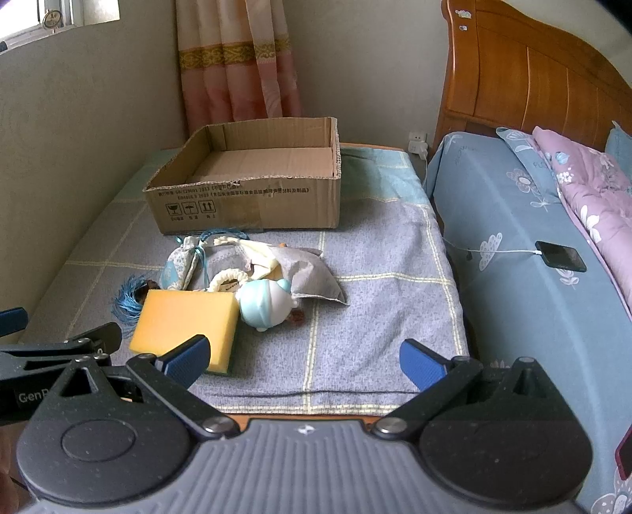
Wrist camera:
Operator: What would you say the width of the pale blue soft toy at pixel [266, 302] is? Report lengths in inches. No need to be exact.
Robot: About 2 inches.
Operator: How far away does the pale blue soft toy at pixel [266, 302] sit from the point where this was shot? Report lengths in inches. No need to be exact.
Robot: About 10 inches.
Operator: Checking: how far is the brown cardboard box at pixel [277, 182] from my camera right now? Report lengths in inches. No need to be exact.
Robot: About 13 inches.
